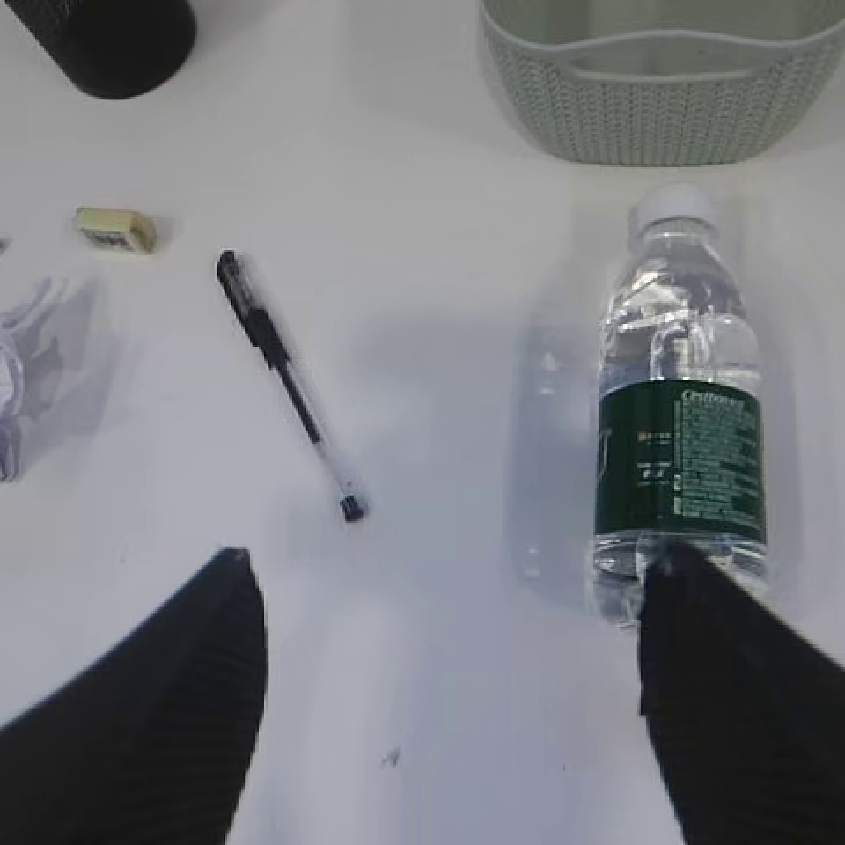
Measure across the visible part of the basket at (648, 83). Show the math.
Real size: about 12.8 cm
Opposite edges: (504, 82), (826, 82)
Apparent size = 826 - 504 = 322 px
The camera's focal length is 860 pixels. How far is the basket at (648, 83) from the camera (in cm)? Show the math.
Distance from the camera = focal length * real size / apparent size = 860 * 12.8 / 322 = 34.2 cm
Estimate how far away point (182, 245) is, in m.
0.44
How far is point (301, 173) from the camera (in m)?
0.44
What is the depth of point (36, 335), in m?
0.43
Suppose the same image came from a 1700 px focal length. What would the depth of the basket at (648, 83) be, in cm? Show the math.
Distance from the camera = focal length * real size / apparent size = 1700 * 12.8 / 322 = 67.6 cm
